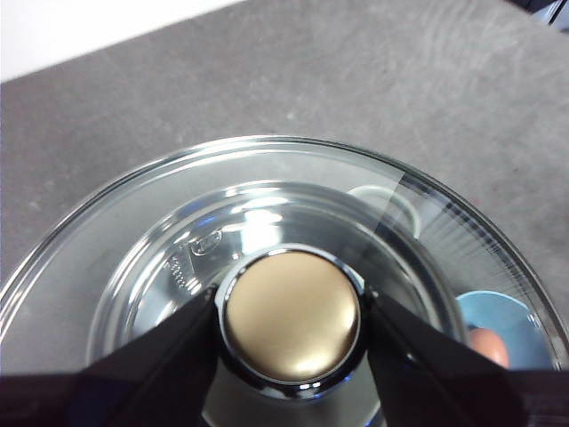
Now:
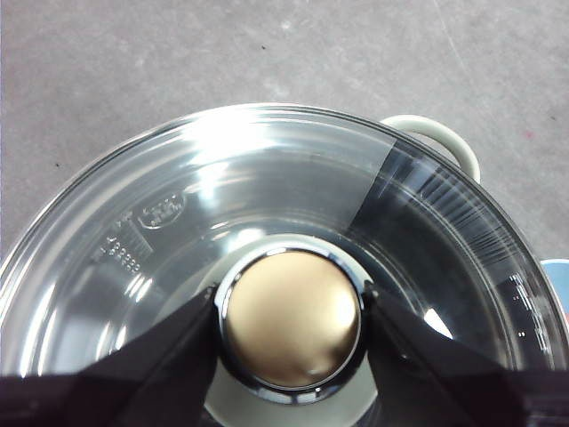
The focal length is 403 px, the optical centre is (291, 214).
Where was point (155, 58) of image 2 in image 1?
[191, 136]
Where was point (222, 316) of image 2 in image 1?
moved
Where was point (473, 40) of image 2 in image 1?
[432, 131]
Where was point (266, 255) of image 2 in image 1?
moved
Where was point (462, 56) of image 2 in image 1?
[424, 142]
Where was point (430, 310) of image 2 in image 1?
hidden
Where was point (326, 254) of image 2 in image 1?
moved
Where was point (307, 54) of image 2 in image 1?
[306, 137]
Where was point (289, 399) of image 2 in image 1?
moved
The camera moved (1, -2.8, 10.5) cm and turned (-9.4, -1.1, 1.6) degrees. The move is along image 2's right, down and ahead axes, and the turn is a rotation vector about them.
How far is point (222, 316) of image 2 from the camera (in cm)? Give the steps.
Same point in image 1: it moved, so can't triangulate
Depth ≈ 11.1 cm
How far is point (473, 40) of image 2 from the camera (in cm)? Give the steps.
Same point in image 1: (432, 131)
Lens distortion: small
With the camera's turn undone = (432, 131) rotated by (9.4, 1.1, -1.6) degrees = (445, 54)
Disparity in x = 445 - 473 = -28 px
Pixels from centre = 445 - 291 = 154 px
Depth = (focal length * move right - pixels from centre * move ahead) / disparity = (403 * 1 - 154 * 10.5) / (-28) = (403 - 1617) / (-28) = -1214 / (-28) = 43.4 cm
